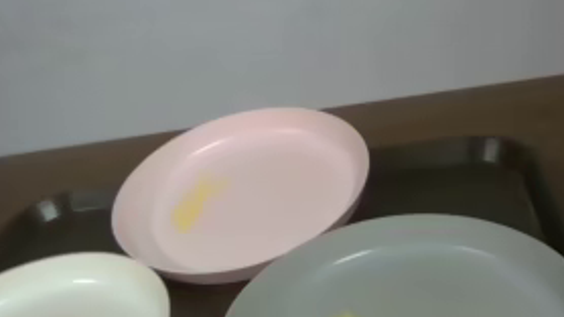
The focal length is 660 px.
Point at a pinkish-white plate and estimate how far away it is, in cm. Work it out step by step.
Pixel: (248, 185)
Edges: (131, 255), (351, 126)
Span in pixels = √((351 − 131)² + (255 − 126)²) = 255 px
True span ≈ 18.6 cm
Depth = focal length × true span ÷ span in pixels = 660 × 18.6 ÷ 255 = 48.1 cm
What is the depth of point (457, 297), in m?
0.35
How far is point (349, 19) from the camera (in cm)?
59.4
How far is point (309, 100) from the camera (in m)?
0.64
